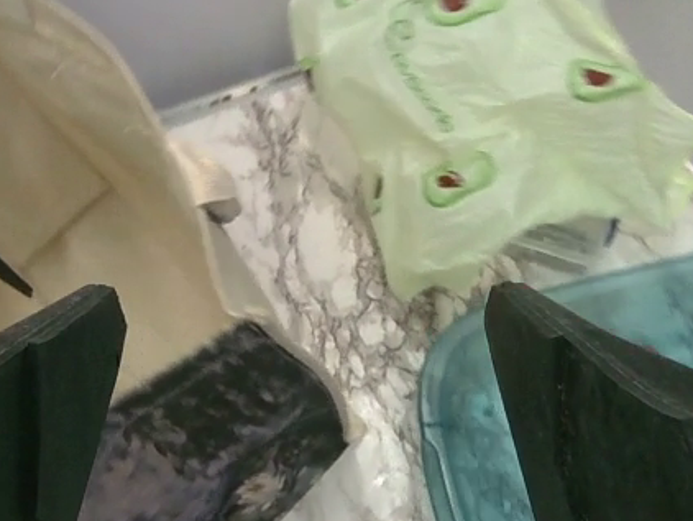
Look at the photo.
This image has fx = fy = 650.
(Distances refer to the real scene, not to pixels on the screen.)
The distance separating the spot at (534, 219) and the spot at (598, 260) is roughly 0.156 m.
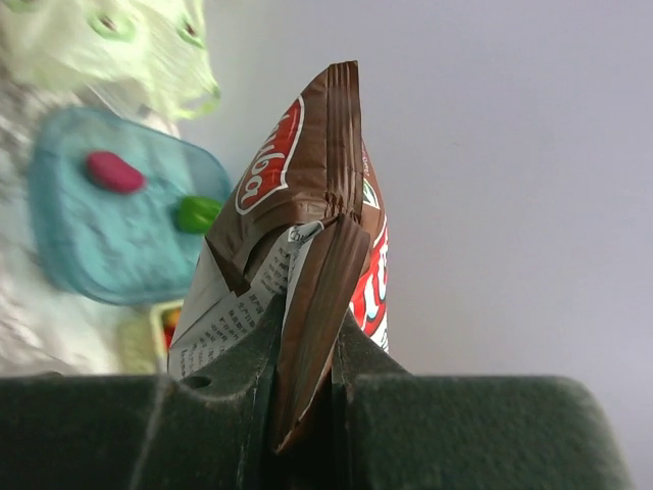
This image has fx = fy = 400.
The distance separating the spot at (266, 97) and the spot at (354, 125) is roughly 0.616 m.
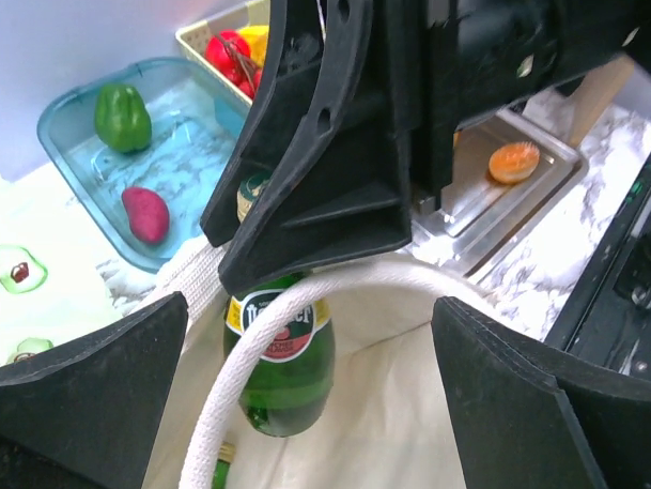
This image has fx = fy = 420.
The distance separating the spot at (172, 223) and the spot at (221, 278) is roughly 0.458 m.
